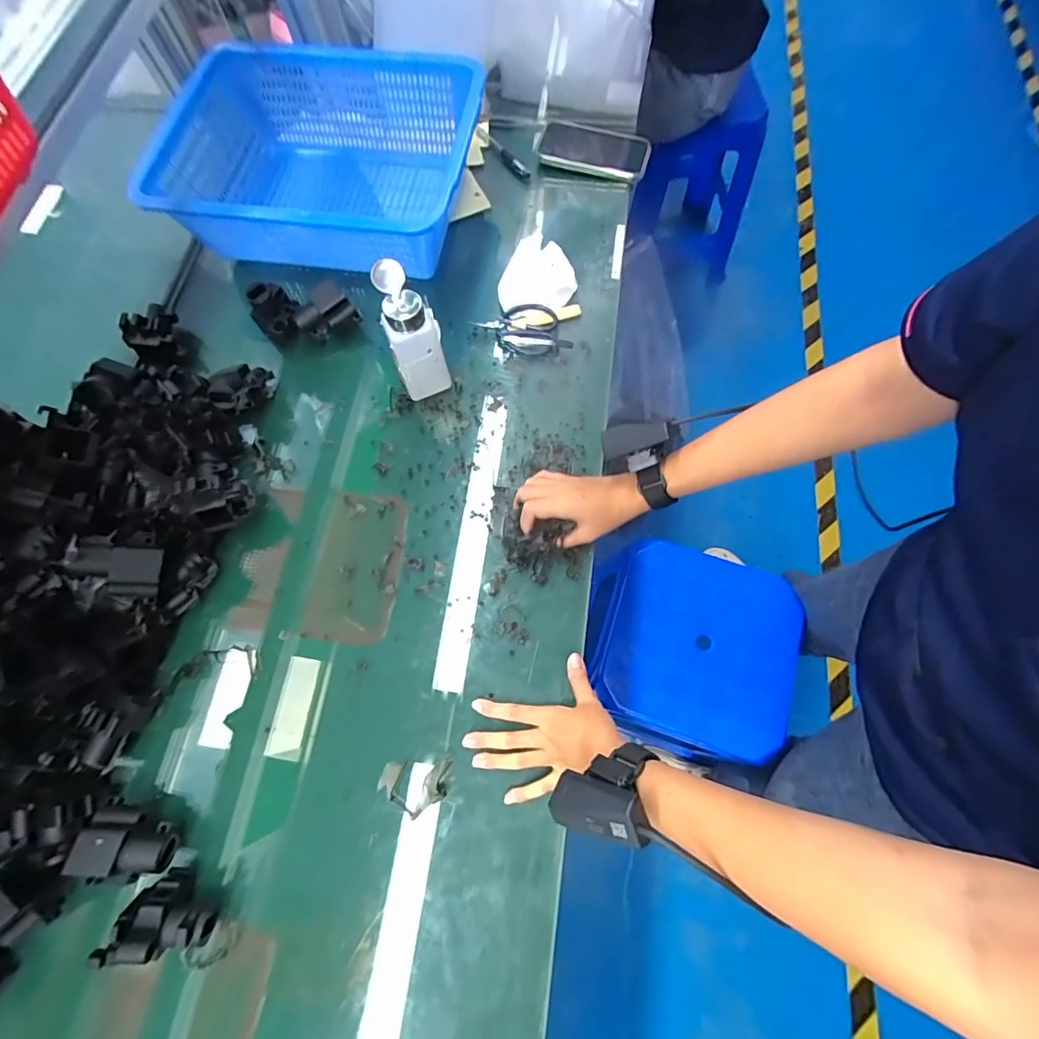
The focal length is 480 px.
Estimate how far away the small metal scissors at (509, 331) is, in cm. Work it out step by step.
Opposite edges: (470, 322), (558, 322)
True size across the view ≈ 11.5 cm
Apparent size = 558 - 470 = 88 px
Distance = focal length * true size / apparent size = 480 * 11.5 / 88 = 62.7 cm
